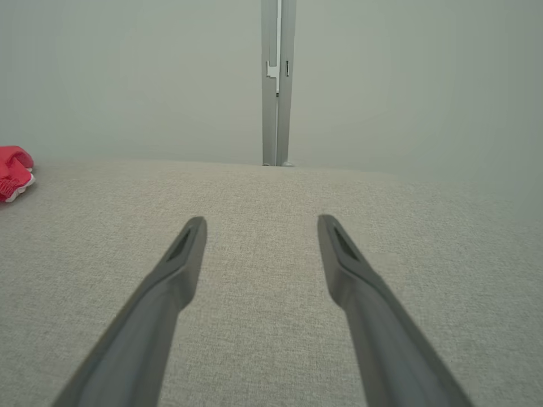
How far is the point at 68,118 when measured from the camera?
78.3 centimetres

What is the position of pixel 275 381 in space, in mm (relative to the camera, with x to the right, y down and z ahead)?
(2, 117, 182)

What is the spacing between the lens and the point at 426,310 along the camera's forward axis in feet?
0.760

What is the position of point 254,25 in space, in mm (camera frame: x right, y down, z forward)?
(-38, -408, 631)

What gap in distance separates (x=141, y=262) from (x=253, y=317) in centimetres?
12.2

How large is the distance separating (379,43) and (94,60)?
714 millimetres

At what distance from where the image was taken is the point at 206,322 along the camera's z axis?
0.212 meters

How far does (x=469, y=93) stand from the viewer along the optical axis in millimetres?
661

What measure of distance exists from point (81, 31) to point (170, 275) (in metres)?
0.874

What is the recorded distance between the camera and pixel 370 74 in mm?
664

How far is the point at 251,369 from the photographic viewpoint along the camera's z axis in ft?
0.614

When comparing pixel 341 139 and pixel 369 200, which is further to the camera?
pixel 341 139

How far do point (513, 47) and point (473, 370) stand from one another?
2.355 feet

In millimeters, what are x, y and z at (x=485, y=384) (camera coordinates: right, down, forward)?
(141, 119, 186)

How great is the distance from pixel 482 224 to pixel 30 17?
1.056 meters

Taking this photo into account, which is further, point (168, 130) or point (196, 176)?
point (168, 130)

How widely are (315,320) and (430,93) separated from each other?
66.3cm

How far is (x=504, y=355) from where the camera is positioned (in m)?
0.203

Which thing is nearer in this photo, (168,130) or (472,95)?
(472,95)

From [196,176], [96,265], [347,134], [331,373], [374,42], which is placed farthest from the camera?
[347,134]

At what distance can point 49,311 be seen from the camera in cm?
21.3

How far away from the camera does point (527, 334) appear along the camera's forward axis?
21.8 cm

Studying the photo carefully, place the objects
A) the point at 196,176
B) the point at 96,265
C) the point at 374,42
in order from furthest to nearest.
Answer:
the point at 374,42 > the point at 196,176 > the point at 96,265
